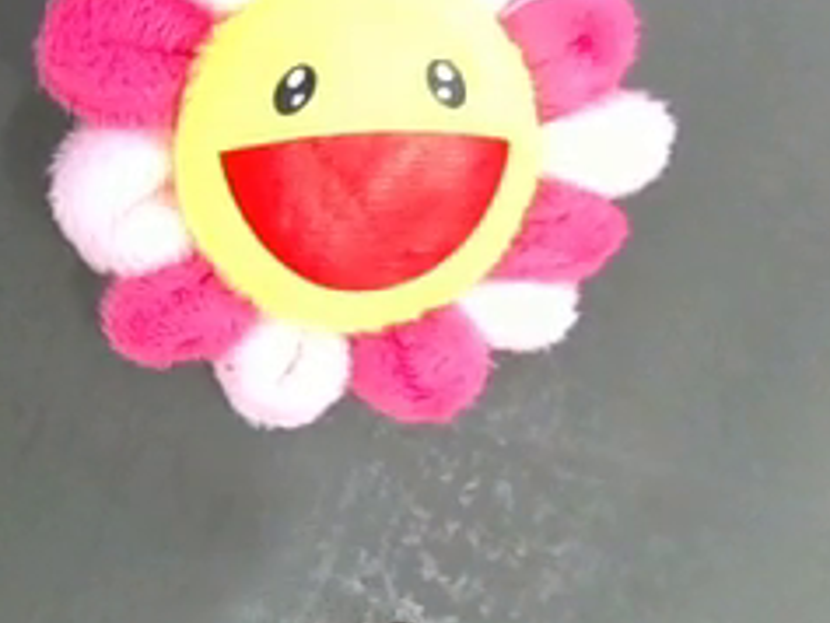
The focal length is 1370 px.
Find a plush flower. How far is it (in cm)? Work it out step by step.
Position in the image: (348, 162)
Endpoints: (78, 251), (633, 8)
Span in the image = sqrt((633 - 78)^2 + (251 - 8)^2) = 606 px
Physical span: about 6.6 cm
Depth = focal length * physical span / span in the image = 1370 * 6.6 / 606 = 14.9 cm
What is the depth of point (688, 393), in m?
0.18
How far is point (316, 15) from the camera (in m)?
0.14
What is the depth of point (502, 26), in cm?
14.5
